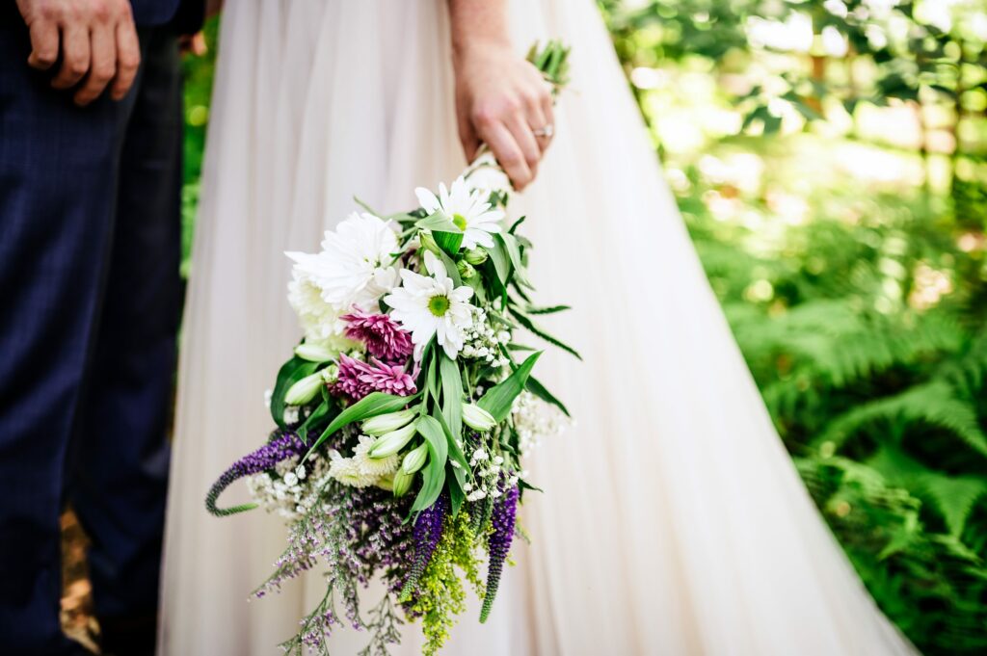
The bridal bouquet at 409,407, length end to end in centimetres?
53.0 centimeters

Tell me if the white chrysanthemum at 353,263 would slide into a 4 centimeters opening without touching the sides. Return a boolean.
false

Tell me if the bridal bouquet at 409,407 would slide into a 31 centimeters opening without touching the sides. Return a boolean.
true

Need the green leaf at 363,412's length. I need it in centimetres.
10.6 centimeters

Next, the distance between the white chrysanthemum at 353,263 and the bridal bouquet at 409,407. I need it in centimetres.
13.1 centimeters

